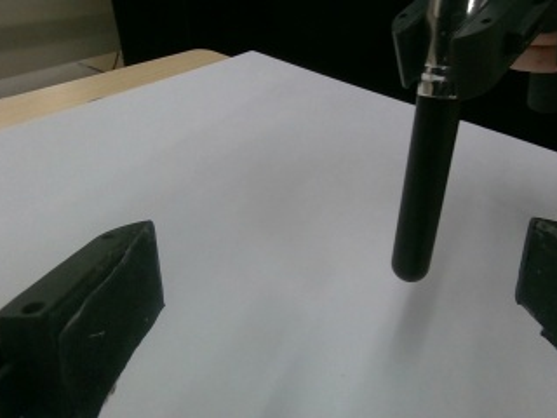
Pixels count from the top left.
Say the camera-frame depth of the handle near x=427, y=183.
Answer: 5.5 in
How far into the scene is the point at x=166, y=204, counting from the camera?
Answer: 11.3 in
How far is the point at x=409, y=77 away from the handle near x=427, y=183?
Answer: 1.6 in
